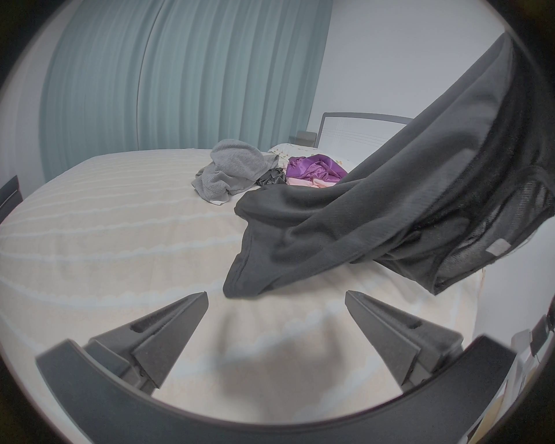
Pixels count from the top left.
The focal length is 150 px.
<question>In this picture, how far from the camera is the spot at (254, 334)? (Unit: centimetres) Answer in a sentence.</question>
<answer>Along the camera's viewing axis, the spot at (254, 334) is 11.9 cm out.</answer>
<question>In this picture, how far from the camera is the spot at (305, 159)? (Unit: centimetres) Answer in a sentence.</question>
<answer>Along the camera's viewing axis, the spot at (305, 159) is 42.7 cm out.</answer>
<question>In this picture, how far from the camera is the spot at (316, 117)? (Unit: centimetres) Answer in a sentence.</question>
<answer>Along the camera's viewing axis, the spot at (316, 117) is 129.0 cm out.</answer>
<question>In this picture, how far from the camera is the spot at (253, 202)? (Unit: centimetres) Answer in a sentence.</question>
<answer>Along the camera's viewing axis, the spot at (253, 202) is 25.4 cm out.</answer>
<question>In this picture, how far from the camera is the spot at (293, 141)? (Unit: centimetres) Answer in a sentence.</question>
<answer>Along the camera's viewing axis, the spot at (293, 141) is 152.3 cm out.</answer>
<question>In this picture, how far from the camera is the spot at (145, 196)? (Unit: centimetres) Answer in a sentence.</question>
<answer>Along the camera's viewing axis, the spot at (145, 196) is 27.9 cm out.</answer>
